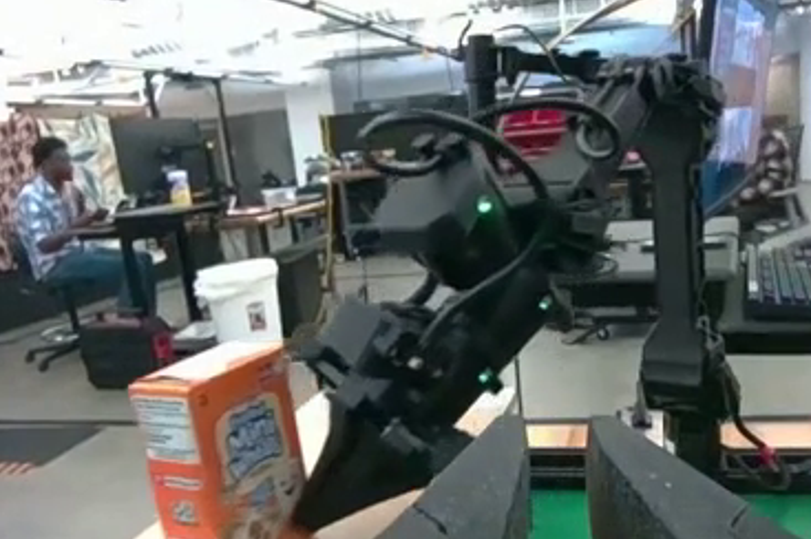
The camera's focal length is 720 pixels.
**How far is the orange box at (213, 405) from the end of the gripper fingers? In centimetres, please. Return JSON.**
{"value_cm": 28.6}

